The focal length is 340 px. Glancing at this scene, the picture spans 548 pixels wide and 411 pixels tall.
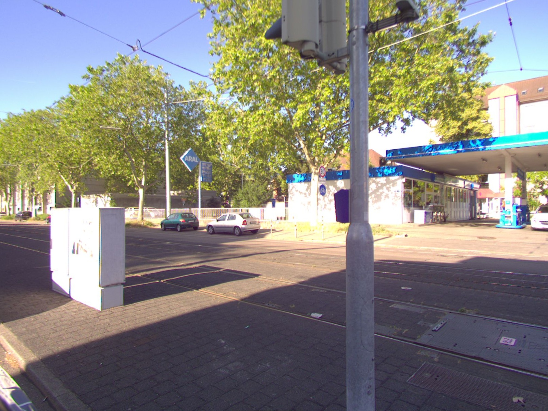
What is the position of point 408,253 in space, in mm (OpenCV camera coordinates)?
(4528, 1586, 11588)

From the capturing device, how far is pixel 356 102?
194 centimetres

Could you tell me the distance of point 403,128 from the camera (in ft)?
68.2

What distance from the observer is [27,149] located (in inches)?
1500

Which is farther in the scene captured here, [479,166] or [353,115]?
[479,166]

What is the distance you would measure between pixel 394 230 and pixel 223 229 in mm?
10576

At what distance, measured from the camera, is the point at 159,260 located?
9532 mm

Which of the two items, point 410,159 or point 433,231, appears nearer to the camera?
point 433,231

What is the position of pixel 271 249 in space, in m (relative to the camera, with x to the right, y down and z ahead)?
(-0.08, 1.48, 11.69)

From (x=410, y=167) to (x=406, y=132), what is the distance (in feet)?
12.9

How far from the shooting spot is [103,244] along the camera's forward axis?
4626 mm

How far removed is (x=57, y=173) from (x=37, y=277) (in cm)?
4733

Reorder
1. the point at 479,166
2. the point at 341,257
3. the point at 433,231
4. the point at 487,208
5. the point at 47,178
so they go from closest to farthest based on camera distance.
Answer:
the point at 341,257
the point at 433,231
the point at 479,166
the point at 47,178
the point at 487,208

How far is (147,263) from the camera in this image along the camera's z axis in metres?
8.91

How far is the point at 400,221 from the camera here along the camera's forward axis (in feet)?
75.1

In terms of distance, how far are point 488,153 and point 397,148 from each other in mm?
5307

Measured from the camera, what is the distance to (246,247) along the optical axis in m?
12.7

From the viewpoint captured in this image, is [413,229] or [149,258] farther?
[413,229]

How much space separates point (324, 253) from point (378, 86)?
30.5 ft

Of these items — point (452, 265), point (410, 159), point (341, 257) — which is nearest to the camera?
point (452, 265)

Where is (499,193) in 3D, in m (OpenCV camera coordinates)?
(30.96, -1.63, 47.49)

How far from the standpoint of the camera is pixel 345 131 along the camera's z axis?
20.4m

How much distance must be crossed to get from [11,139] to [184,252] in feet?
166
